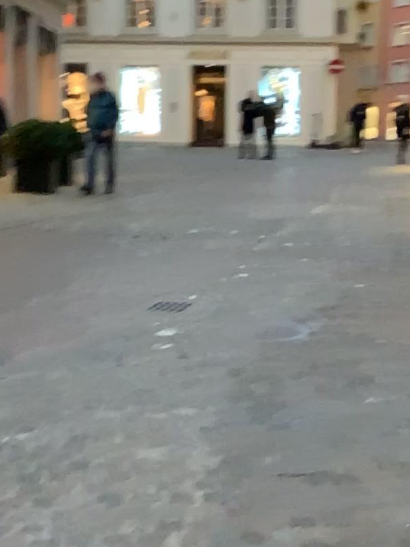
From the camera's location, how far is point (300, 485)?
3514 millimetres

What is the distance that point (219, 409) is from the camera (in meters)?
4.40

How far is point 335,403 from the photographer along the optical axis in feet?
14.5

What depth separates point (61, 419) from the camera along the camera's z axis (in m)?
4.29

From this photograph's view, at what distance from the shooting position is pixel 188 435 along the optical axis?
161 inches
